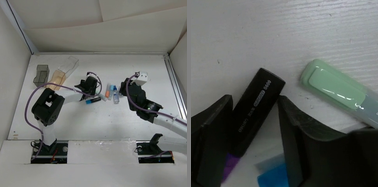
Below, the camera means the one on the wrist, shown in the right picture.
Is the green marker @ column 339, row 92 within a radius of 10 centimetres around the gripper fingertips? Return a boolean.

true

